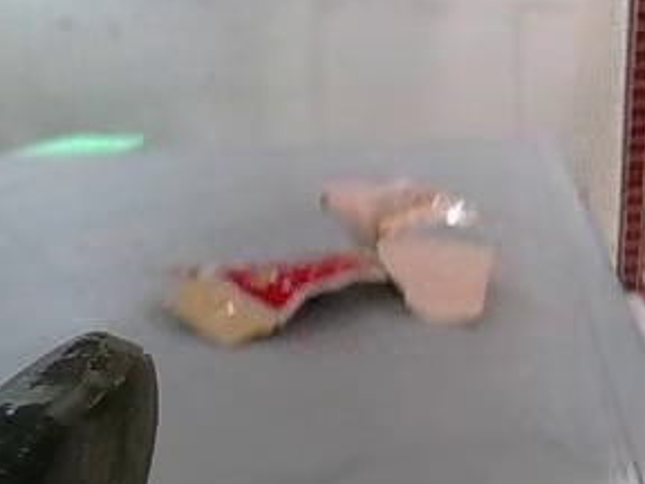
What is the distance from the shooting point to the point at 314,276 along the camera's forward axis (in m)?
0.541

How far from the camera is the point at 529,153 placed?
92.4cm

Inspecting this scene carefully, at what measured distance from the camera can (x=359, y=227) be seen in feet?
2.044

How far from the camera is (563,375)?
0.440 metres

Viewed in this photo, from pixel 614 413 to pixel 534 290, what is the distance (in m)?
0.159

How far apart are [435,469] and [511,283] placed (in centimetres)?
22.2

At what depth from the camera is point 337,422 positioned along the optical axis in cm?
41.2

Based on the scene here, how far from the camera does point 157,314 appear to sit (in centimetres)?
55.8

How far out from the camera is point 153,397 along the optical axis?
0.102 m

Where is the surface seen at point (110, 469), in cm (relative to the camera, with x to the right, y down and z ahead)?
(-1.9, 2.1, 8.3)

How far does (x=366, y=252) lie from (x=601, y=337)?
174mm

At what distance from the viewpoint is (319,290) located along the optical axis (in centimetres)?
54.0

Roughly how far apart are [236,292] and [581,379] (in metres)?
0.203

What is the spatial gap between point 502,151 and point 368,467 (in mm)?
613

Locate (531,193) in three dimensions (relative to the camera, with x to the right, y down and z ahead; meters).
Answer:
(0.182, -0.041, 0.788)

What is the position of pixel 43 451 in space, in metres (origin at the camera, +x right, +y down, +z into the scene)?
(-0.022, 0.017, 0.071)

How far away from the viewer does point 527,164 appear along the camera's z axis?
34.64 inches
